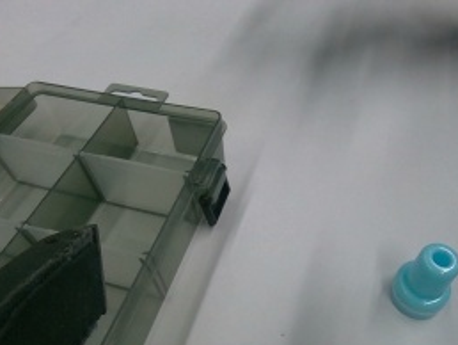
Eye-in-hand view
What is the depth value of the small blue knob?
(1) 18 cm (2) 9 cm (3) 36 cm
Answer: 1
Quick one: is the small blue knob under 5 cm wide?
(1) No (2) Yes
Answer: 2
